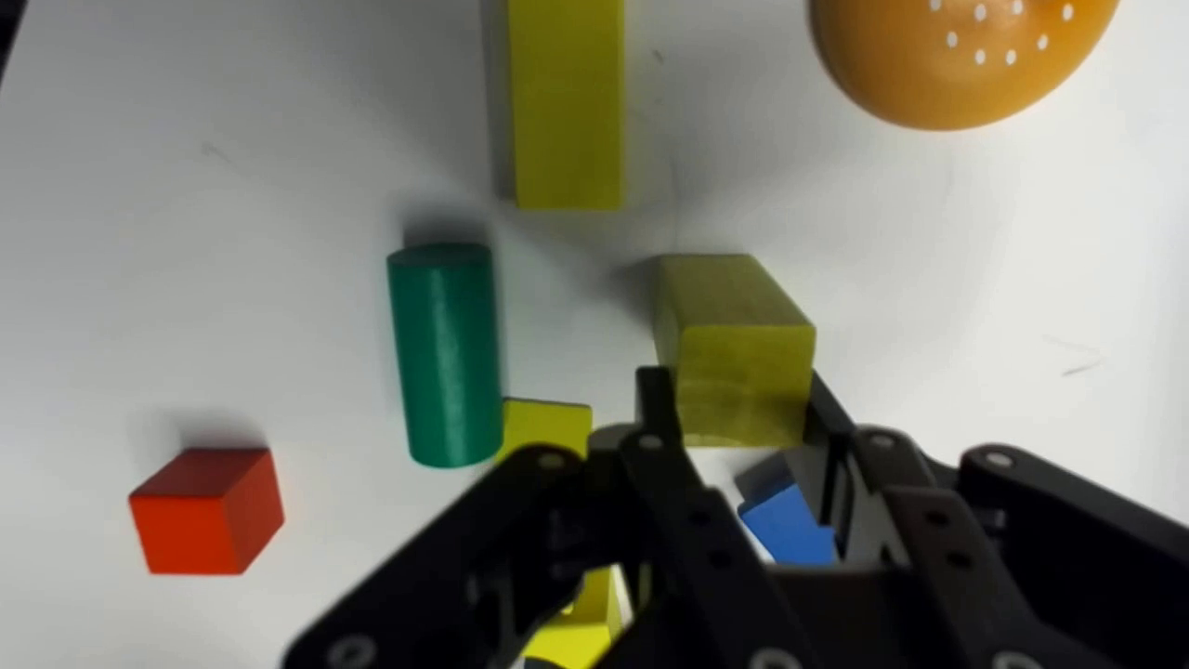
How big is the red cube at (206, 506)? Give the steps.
Real size: about 4.1 cm
Endpoints: (203, 446), (210, 575)
Size in pixels = sqrt((210 - 203)^2 + (575 - 446)^2) = 129 px
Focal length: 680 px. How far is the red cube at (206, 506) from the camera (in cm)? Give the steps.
Distance = focal length * real size / size in pixels = 680 * 4.1 / 129 = 21.6 cm
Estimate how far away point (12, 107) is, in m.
0.19
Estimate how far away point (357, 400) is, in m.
0.22
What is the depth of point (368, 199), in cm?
19.3
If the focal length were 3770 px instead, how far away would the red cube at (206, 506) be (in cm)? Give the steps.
Distance = focal length * real size / size in pixels = 3770 * 4.1 / 129 = 119.8 cm
